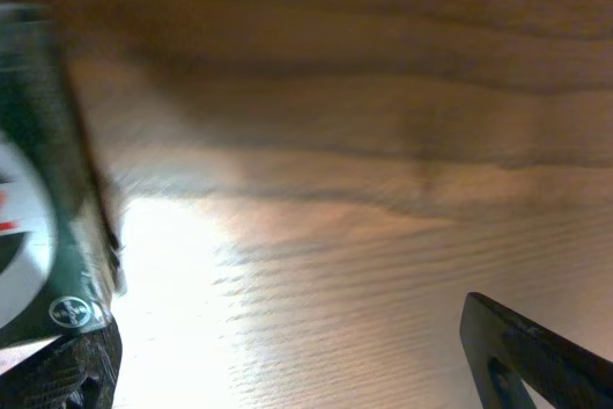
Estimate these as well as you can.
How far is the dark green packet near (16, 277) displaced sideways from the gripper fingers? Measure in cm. 5.9 left
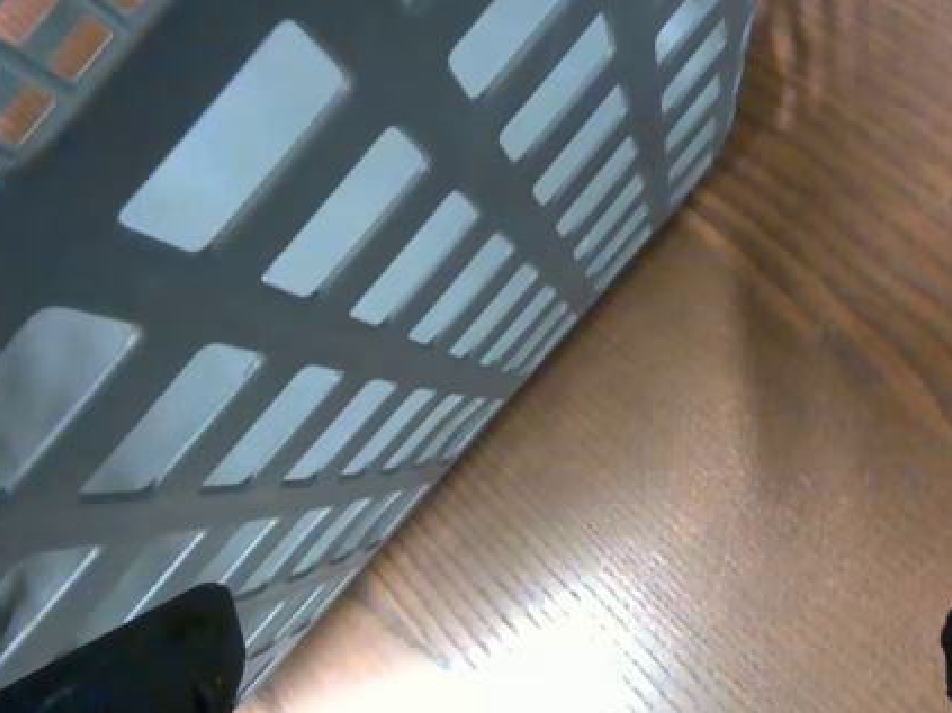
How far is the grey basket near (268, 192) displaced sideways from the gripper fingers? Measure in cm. 3.4 left
